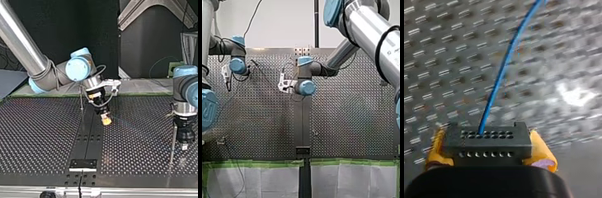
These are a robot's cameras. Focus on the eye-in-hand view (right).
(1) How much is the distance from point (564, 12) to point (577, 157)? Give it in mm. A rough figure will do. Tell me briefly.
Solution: Around 136 mm, point to point.
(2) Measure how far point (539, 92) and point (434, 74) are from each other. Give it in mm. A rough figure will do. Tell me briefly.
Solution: About 100 mm apart.
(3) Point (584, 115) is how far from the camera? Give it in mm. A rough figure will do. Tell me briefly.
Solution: I'd estimate 241 mm.
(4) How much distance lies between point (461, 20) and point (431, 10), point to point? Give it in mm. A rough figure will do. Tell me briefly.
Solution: Straight line: 28 mm.
